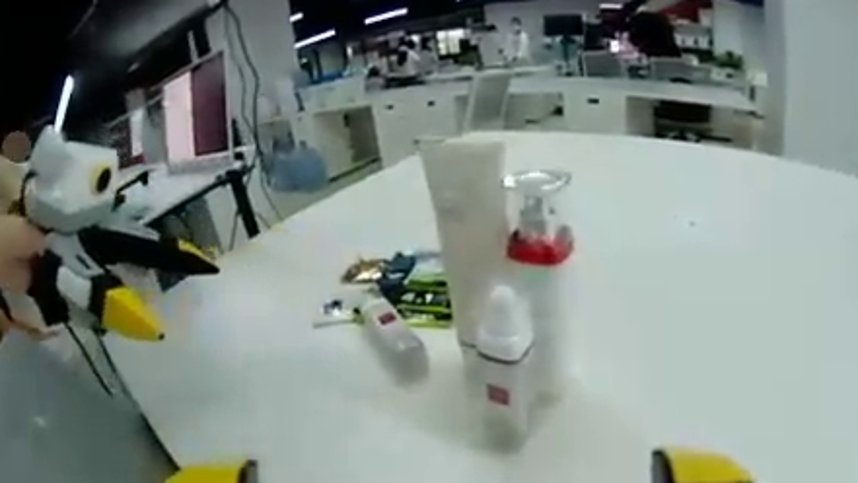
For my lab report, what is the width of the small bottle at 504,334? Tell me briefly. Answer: 3.0 centimeters, roughly.
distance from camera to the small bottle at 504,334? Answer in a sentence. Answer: It's 22.1 centimeters away.
